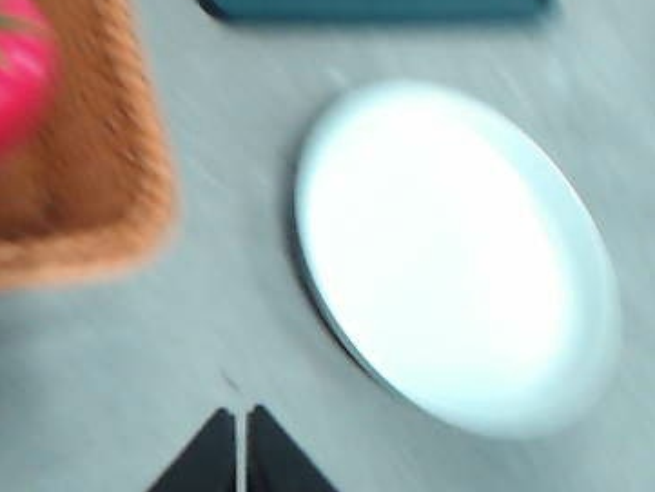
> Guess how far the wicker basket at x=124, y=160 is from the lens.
30.5 centimeters
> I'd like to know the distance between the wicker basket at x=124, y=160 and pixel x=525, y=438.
24.3 centimeters
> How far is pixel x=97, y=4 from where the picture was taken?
32.2 centimeters
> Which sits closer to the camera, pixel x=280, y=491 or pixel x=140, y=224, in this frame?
pixel x=280, y=491
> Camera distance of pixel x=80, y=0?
32.9 centimeters
